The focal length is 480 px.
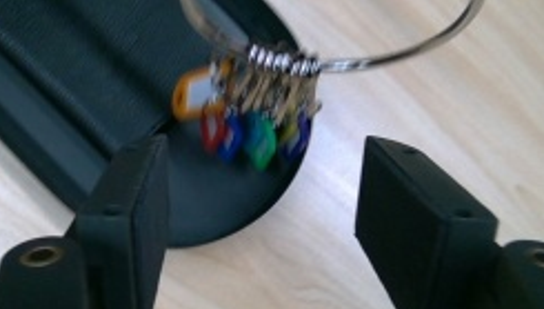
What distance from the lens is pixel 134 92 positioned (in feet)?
0.896

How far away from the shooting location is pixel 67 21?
271 mm

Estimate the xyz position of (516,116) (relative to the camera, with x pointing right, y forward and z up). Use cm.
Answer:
(15.4, 32.3, 2.4)

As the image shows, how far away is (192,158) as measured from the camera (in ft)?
0.895

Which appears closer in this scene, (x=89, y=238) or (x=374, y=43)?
(x=89, y=238)

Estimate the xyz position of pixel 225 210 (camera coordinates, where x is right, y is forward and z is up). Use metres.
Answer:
(-0.027, 0.270, -0.031)

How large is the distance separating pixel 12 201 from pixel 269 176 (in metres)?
0.144

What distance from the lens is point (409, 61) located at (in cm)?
31.5

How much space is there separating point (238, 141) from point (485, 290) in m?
0.199

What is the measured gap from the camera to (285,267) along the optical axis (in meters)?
0.278

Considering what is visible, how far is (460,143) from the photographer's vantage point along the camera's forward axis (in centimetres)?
31.2

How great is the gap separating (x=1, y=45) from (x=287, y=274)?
0.210 meters

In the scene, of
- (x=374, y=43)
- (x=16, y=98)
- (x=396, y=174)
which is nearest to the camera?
(x=396, y=174)

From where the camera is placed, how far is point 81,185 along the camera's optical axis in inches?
10.20

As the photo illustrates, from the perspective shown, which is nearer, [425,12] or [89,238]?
[89,238]

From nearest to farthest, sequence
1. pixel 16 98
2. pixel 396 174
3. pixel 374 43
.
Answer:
pixel 396 174 < pixel 16 98 < pixel 374 43

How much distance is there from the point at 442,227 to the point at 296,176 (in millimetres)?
211

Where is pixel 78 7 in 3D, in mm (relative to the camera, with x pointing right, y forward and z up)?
(-114, 274, 86)

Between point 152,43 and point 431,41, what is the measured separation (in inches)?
6.65

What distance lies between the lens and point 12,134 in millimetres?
254

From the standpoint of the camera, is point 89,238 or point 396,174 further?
point 396,174

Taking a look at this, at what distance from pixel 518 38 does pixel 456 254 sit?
300mm

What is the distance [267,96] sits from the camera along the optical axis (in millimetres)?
244
